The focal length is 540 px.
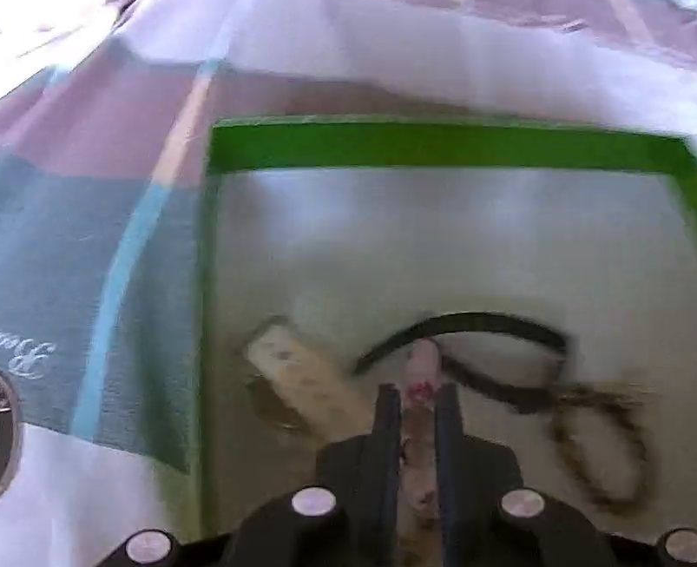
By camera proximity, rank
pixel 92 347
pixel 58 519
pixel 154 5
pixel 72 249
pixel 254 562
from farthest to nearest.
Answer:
pixel 154 5, pixel 72 249, pixel 92 347, pixel 58 519, pixel 254 562

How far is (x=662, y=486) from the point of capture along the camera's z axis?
0.222 metres

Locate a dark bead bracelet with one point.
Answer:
[603,450]

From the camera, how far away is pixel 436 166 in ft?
0.884

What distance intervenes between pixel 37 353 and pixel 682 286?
36.9 centimetres

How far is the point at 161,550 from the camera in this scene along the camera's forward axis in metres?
0.070

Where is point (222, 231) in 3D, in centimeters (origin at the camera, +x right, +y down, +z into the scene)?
(-6.2, -2.5, 25.7)

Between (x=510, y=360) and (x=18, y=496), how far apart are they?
0.827 feet

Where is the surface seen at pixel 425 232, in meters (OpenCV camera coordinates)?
(0.042, -0.028, 0.292)

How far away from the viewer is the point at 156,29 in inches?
14.56

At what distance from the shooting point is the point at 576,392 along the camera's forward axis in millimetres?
247

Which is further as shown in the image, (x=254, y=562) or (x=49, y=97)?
(x=49, y=97)

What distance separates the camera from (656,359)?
0.259 m

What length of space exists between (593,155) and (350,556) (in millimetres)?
263

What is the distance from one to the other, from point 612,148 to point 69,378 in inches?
12.18

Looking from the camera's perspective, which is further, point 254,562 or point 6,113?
point 6,113

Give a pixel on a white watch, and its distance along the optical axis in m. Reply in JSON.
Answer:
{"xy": [299, 372], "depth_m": 0.189}

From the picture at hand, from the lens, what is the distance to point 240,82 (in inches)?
13.87

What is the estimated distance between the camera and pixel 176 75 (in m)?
0.351
